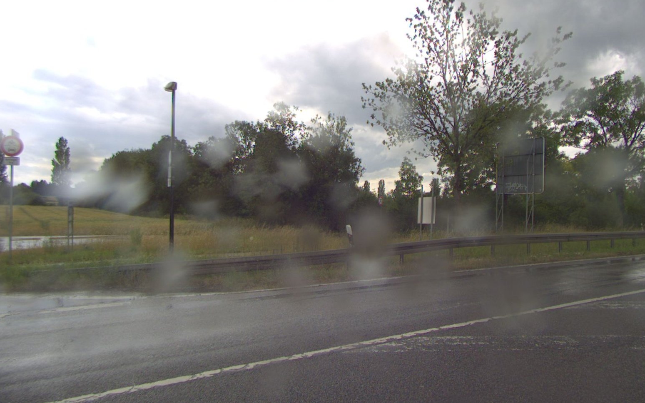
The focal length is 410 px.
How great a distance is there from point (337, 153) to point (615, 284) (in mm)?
28926

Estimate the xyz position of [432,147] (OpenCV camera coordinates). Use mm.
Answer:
(6600, -3145, 24950)

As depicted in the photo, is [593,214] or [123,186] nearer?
[593,214]

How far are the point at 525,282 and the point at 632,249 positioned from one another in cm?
1111

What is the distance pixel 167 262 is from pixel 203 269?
754 mm

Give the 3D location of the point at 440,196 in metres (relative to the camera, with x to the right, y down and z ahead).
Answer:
(11.12, -0.46, 39.13)

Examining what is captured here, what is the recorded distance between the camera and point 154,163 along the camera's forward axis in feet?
186

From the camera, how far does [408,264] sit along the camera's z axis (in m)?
10.3

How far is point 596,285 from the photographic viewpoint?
8.03m

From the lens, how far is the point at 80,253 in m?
3.67

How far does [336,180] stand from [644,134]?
22358mm

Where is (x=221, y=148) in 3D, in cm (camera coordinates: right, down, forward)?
(-1168, -593, 4683)

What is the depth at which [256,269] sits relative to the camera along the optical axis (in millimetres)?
9217

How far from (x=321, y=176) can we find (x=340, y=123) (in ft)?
16.8

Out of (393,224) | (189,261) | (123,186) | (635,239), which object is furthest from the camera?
(123,186)

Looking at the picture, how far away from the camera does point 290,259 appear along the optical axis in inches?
364

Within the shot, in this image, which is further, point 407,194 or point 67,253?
point 407,194

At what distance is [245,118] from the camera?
47706 millimetres

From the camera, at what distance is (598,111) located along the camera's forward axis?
27.2 metres

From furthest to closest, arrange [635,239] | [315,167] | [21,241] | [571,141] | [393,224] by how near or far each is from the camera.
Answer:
[315,167] → [393,224] → [571,141] → [635,239] → [21,241]

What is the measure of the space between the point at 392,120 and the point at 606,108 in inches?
555

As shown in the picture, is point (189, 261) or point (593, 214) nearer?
point (189, 261)

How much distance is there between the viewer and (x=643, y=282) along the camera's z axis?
838 cm
